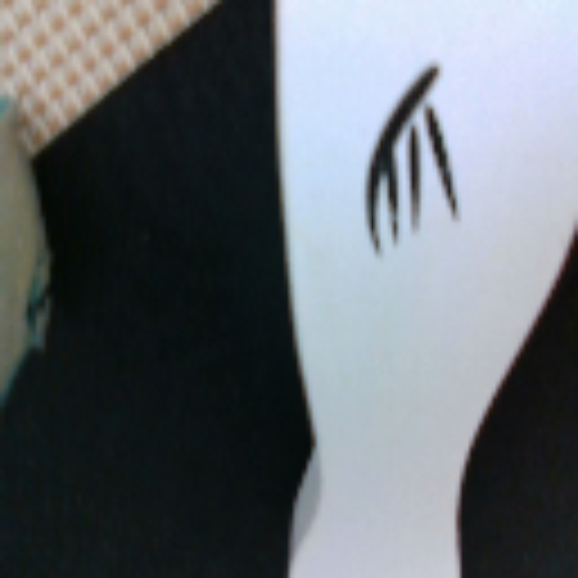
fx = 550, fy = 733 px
depth reading for the point at column 219, row 345 = 7.3 centimeters.
measured depth of the point at column 277, row 200 = 6.6 centimeters.
3D distance between the point at column 219, row 345 and the point at column 187, row 544 = 2.8 centimeters.
